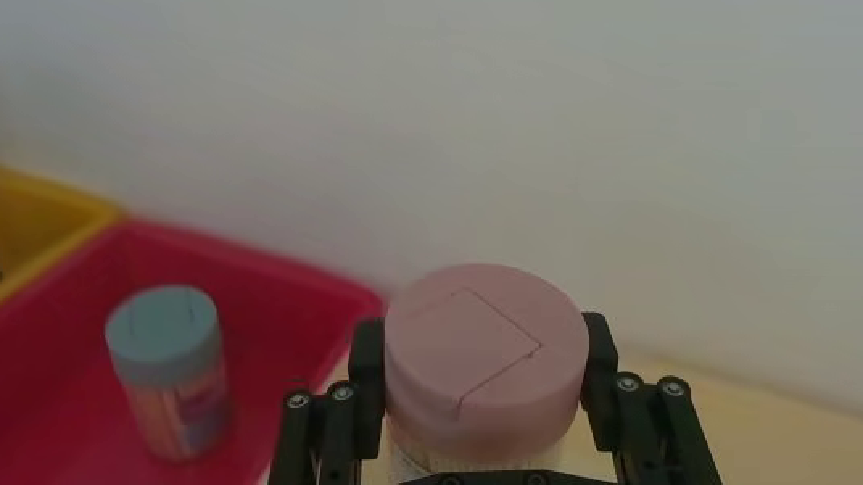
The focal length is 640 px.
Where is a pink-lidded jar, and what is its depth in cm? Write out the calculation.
Location: (488, 345)
Endpoints: (385, 376), (584, 366)
Apparent span = sqrt((584 - 385)^2 + (376 - 366)^2) = 199 px
Physical span ≈ 4.3 cm
Distance = focal length * physical span / apparent span = 640 * 4.3 / 199 = 13.8 cm
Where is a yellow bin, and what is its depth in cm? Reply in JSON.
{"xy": [34, 218], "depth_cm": 40.5}
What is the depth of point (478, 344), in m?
0.138
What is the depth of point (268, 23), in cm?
29.6
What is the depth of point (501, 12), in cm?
24.9
